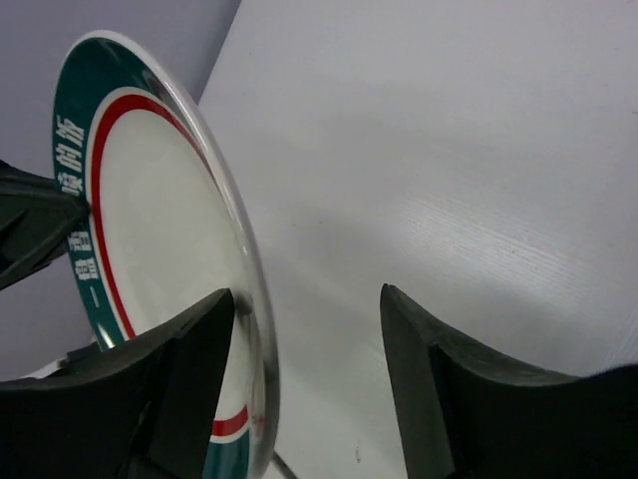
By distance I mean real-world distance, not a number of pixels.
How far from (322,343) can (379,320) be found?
77mm

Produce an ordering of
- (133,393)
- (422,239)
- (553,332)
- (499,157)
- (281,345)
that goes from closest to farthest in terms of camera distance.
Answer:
(133,393) → (553,332) → (499,157) → (422,239) → (281,345)

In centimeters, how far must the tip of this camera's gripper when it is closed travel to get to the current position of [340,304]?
29.3

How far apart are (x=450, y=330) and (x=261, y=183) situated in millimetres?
492

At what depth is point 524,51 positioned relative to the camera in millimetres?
359

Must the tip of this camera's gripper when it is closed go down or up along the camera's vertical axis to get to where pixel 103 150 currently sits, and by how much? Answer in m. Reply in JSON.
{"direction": "up", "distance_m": 0.067}

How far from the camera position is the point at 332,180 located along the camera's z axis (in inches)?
18.92

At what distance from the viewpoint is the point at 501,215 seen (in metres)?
0.35

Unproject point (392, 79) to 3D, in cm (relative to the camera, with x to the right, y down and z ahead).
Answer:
(8.3, -18.9, 45.5)

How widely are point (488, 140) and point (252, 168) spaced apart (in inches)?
13.19

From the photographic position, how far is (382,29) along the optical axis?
0.48 metres

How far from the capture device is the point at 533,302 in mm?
318

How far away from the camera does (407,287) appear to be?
39.0 centimetres

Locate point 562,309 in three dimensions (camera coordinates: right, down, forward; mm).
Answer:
(189, 53, 305)

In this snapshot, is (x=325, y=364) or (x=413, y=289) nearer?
(x=413, y=289)

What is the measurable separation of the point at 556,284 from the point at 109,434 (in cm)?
33.3

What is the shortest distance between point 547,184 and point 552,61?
111 millimetres

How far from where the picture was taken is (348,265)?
0.44 metres

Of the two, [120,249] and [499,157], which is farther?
[499,157]

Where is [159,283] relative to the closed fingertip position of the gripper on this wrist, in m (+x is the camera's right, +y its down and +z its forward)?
(-0.080, 0.003, 0.059)

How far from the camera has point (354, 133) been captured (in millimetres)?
474

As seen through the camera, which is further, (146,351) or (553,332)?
(553,332)

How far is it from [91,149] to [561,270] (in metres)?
0.34

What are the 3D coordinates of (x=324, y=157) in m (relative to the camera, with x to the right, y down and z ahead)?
(0.004, -0.107, 0.495)

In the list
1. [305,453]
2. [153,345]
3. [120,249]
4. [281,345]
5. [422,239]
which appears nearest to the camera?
[153,345]

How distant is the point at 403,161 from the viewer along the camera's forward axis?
42.2cm

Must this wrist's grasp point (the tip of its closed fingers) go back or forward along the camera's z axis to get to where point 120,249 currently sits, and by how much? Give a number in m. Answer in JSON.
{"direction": "forward", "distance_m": 0.079}
